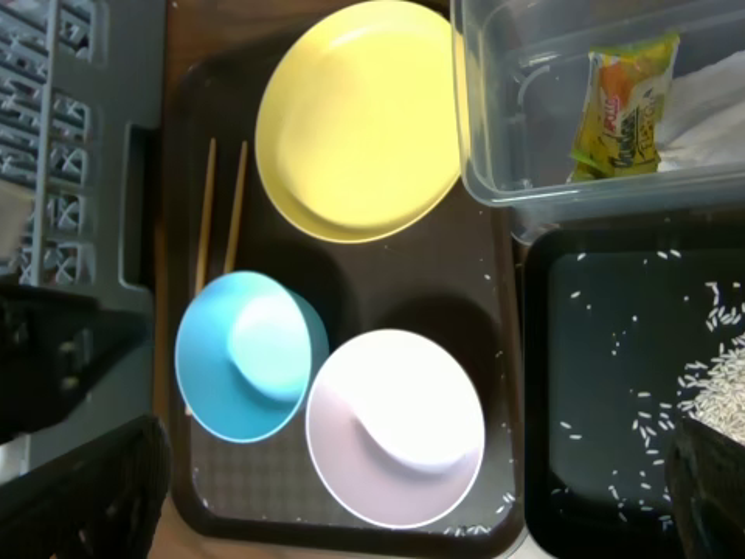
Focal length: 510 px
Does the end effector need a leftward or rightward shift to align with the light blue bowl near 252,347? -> Left.
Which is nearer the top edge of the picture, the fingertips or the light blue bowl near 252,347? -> The light blue bowl near 252,347.
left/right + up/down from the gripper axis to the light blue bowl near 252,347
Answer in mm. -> Left by 130 millimetres, down by 149 millimetres.
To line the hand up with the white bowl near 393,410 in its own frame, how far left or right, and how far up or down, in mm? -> Left by 14 millimetres, down by 162 millimetres.
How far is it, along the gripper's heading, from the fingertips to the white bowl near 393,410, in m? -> 0.212 metres.
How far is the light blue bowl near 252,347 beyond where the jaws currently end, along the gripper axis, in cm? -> 27.3 centimetres.
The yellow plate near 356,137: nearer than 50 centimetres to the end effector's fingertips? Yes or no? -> Yes.
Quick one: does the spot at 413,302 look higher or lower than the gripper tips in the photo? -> Higher.
